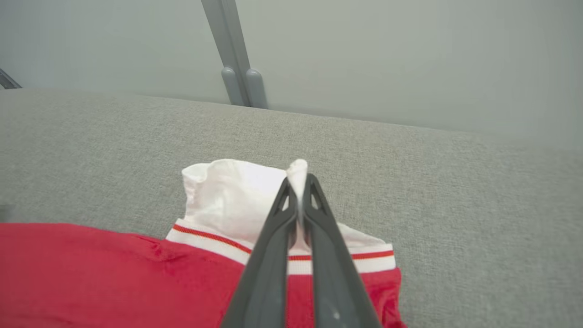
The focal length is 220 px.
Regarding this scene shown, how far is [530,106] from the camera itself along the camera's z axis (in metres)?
0.44

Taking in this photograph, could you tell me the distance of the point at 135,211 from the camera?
0.666 ft

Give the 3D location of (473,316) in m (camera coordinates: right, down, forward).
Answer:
(0.131, 0.111, 0.156)

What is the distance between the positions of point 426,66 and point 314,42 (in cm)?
22.5

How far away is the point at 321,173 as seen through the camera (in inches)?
8.94

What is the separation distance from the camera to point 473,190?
219 millimetres

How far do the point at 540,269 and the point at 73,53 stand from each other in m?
1.05

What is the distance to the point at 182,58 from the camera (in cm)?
56.5

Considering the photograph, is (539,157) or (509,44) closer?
(539,157)

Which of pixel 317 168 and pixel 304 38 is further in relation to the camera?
pixel 304 38

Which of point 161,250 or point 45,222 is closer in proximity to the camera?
point 161,250

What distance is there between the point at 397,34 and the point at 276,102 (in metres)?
0.31

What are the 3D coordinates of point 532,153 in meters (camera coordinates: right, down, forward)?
(0.278, -0.011, 0.249)

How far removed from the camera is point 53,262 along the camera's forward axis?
0.17m

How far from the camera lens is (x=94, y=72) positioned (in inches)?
26.93

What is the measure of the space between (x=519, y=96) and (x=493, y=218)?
40.2cm

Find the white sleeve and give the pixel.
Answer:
[228,196]

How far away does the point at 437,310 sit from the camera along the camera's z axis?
15.8cm
